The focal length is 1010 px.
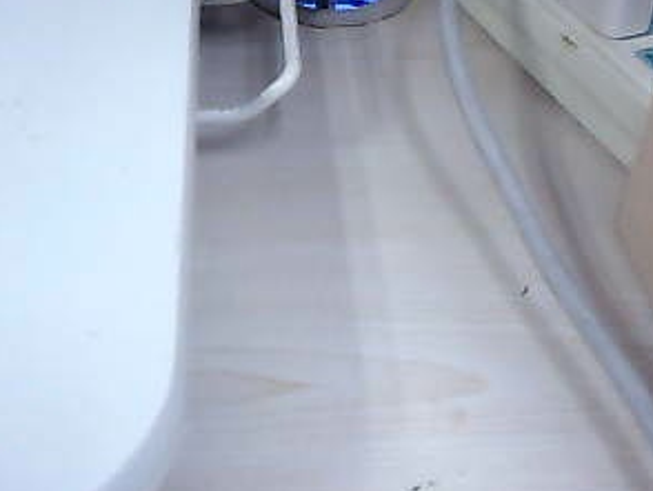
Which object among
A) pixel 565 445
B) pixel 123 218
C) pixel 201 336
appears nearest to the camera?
pixel 123 218

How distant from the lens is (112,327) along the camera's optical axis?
0.218 meters

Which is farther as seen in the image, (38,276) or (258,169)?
(258,169)

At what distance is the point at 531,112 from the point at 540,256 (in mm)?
93

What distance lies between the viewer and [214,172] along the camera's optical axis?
1.168ft

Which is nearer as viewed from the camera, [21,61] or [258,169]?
[21,61]

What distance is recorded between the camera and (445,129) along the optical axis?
1.249 feet

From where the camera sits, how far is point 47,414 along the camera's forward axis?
20.0 cm

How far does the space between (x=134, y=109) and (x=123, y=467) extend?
121 mm

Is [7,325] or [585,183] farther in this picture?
[585,183]

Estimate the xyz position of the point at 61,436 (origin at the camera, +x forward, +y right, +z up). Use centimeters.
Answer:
(19.5, -5.1, -3.6)

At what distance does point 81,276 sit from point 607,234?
0.607ft

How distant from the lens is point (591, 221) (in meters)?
0.343

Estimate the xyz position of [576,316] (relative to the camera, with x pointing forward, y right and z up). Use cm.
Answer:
(30.2, 7.5, -2.1)

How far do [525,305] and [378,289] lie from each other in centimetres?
4.5

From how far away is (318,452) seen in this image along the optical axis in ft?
0.867

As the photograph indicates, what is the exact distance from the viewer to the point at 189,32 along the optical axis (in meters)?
0.315

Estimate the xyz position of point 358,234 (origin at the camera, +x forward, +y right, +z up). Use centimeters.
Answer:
(33.3, 1.1, 0.4)

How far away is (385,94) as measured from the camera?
0.399 m

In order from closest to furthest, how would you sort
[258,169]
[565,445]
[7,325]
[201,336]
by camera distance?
[7,325] < [565,445] < [201,336] < [258,169]

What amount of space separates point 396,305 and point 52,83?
12.0cm

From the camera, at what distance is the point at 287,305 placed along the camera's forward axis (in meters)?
0.306
